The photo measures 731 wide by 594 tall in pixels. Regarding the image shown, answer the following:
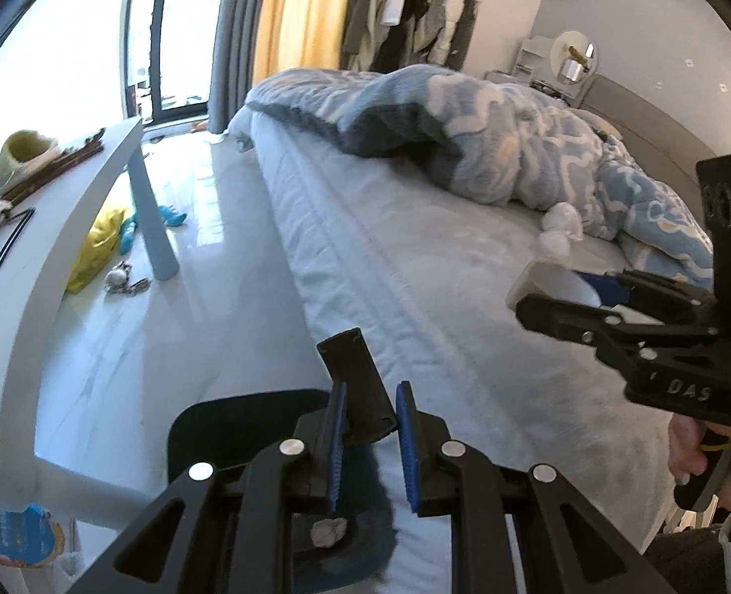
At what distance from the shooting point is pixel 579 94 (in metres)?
1.353

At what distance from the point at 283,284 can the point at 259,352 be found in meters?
0.214

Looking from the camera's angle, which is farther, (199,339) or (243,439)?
(199,339)

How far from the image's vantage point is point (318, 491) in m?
0.064

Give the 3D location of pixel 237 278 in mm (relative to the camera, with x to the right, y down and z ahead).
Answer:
(-350, -54, 783)

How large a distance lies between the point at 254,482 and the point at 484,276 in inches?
9.24

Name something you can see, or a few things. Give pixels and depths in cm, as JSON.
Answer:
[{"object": "black bin", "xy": [209, 429], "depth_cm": 30.2}]

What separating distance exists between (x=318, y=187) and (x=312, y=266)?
0.108 meters

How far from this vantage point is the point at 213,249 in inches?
33.18

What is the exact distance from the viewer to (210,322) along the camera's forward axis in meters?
0.675

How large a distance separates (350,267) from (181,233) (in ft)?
2.731

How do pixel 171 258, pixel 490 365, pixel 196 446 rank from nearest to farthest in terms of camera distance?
pixel 490 365 < pixel 196 446 < pixel 171 258

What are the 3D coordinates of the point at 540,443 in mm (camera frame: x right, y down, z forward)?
(113, 94, 157)

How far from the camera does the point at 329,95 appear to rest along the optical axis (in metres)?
0.413

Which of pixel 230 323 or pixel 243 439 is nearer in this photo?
pixel 243 439

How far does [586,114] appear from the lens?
3.991ft

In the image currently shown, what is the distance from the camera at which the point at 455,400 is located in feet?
0.656

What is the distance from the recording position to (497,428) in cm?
17.1
